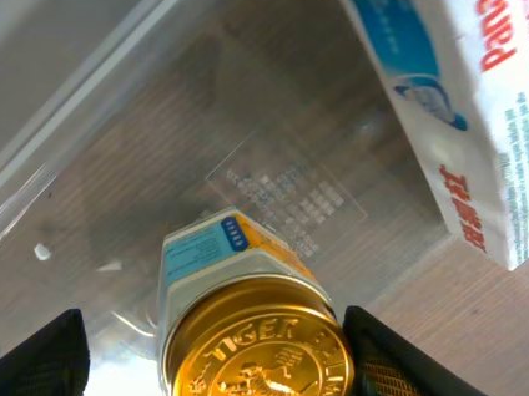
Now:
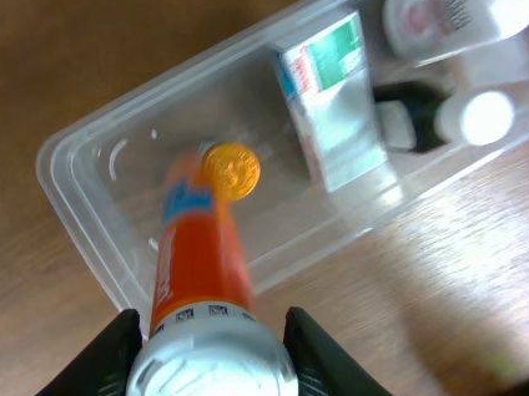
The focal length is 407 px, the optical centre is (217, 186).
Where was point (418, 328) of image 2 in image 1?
out of view
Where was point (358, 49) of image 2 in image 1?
out of view
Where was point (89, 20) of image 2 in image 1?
out of view
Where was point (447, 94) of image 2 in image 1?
out of view
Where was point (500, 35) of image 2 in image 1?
out of view
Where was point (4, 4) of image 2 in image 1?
out of view
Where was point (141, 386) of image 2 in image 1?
moved
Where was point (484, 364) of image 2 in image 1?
out of view
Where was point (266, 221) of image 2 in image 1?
hidden
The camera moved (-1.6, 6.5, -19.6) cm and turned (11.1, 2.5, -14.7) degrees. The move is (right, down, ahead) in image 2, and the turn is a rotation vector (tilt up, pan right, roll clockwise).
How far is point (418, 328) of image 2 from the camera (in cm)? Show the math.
In image 1: out of view, so can't triangulate
Estimated depth ≈ 36.5 cm
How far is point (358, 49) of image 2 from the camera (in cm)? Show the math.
In image 1: out of view, so can't triangulate
Estimated depth ≈ 26.3 cm
